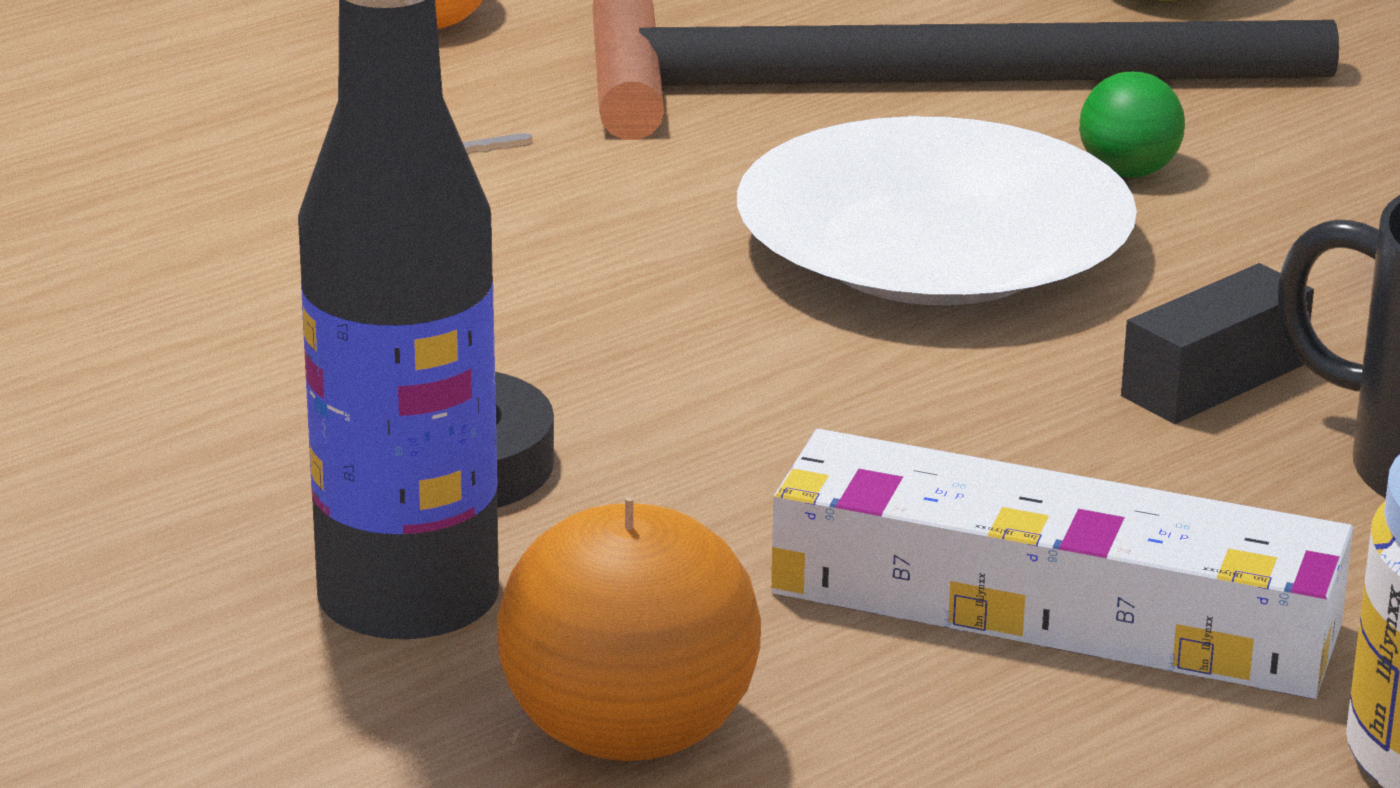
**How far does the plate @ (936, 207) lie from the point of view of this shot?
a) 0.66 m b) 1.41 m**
b

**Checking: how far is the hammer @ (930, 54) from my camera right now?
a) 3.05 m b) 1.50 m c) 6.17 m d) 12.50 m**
b

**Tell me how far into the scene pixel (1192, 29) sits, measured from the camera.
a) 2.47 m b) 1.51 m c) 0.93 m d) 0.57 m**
b

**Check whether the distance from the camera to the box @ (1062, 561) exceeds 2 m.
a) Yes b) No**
b

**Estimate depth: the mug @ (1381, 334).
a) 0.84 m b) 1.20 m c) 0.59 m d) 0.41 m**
b

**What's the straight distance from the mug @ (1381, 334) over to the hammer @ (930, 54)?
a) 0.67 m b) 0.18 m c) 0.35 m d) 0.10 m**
c

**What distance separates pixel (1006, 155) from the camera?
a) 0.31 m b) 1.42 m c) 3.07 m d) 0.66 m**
b

